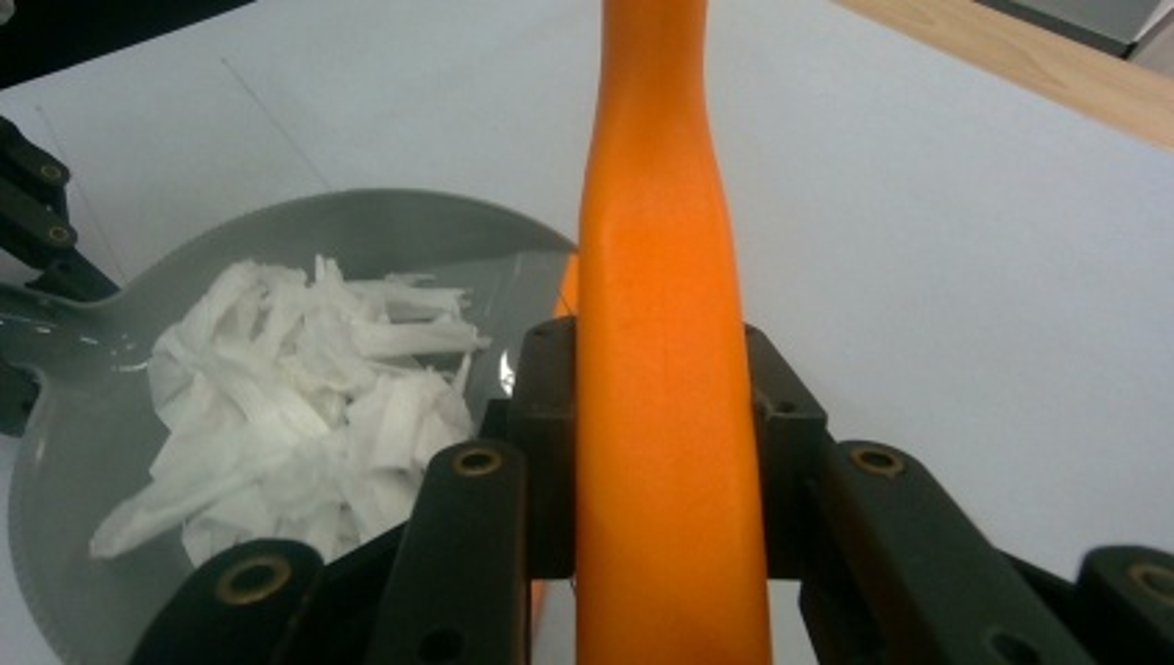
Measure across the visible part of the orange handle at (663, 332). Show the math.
Physical span ~ 2.2 cm
Edges: (580, 332), (743, 332)
Span in pixels = 743 - 580 = 163 px
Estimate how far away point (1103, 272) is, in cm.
23.5
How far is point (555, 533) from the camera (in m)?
0.079
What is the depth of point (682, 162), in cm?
8.9
